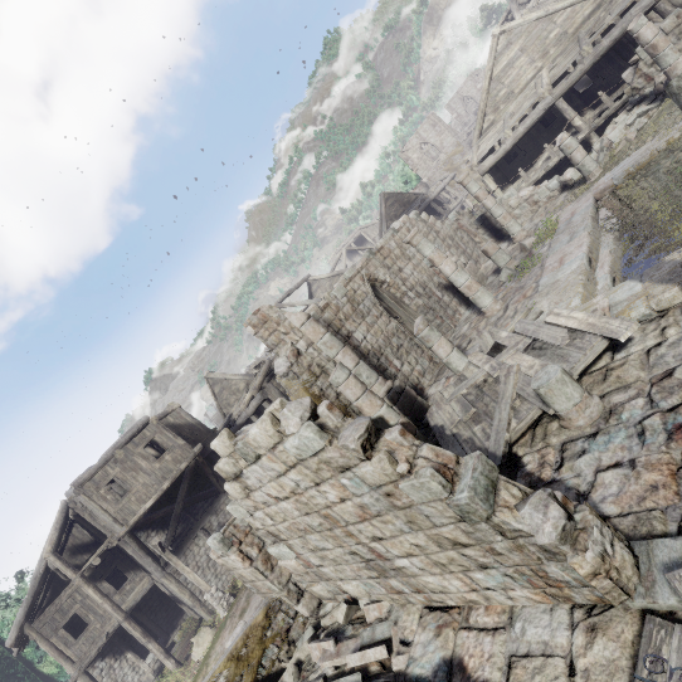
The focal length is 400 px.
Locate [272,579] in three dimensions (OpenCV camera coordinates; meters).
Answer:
(-1.46, 5.05, 8.20)

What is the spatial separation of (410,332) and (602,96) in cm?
1421

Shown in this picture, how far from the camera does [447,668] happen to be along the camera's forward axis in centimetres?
522

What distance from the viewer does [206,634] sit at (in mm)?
16915

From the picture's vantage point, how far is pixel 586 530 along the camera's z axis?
4.21 m

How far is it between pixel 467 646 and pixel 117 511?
17.0m

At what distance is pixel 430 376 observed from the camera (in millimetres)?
14626

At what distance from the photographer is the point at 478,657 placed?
5010 millimetres

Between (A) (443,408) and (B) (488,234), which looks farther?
(B) (488,234)

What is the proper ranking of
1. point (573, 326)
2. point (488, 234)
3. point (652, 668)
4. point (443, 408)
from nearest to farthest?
point (652, 668) → point (573, 326) → point (443, 408) → point (488, 234)

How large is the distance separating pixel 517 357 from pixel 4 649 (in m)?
35.0

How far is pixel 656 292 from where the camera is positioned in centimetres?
751

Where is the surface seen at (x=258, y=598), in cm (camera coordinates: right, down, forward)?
(-320, 996, 1491)

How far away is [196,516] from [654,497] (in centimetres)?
2069

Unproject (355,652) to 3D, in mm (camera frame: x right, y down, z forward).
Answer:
(226, 5032, 6265)

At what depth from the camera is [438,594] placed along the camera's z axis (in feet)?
19.5

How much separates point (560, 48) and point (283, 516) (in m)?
24.9

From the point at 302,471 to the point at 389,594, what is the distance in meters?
3.04

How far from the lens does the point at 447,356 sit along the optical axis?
11595 millimetres

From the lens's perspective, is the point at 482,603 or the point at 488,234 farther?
the point at 488,234

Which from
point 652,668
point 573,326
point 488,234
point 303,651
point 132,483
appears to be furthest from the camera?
point 488,234

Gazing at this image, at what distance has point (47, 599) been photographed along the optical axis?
2096 cm

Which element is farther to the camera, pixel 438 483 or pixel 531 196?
pixel 531 196
